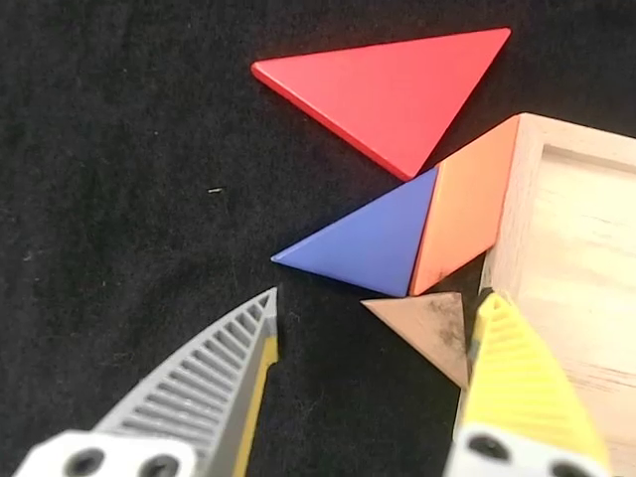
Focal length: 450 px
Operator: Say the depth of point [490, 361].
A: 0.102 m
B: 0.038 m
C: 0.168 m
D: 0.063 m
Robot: A
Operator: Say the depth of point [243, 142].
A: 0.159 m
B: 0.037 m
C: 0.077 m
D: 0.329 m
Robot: A
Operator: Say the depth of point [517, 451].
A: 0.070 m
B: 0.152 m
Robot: A
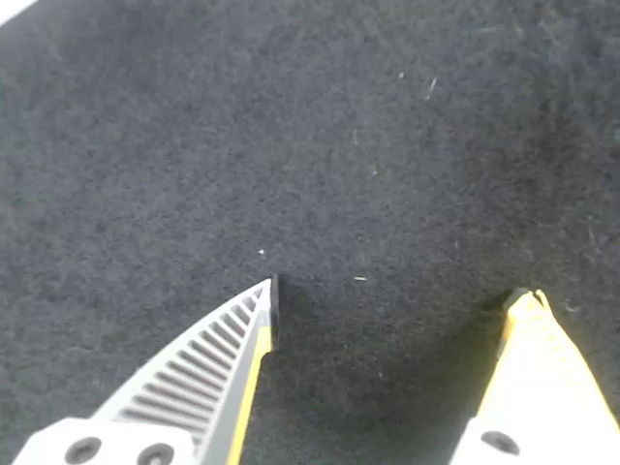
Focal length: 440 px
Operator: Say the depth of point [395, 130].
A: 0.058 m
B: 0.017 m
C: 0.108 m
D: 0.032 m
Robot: C
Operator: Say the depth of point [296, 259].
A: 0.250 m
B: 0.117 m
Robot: B
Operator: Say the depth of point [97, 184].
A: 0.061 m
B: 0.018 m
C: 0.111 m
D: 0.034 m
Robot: C
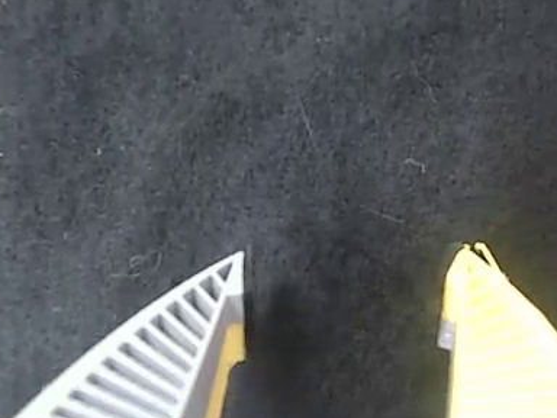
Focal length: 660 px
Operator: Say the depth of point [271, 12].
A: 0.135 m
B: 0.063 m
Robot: A
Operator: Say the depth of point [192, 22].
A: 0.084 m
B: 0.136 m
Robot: B
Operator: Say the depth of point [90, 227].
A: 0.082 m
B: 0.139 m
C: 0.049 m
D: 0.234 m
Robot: B
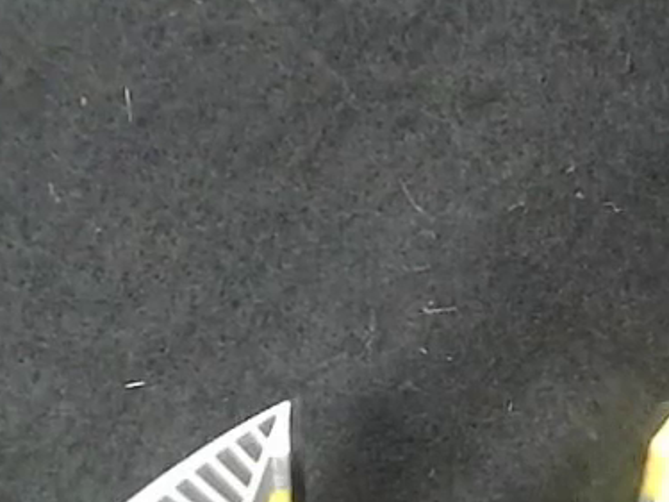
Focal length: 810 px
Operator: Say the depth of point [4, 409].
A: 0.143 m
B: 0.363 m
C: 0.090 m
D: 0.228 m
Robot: A
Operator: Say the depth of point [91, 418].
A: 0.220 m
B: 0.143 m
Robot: B
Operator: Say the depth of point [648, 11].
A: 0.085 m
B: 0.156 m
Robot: B
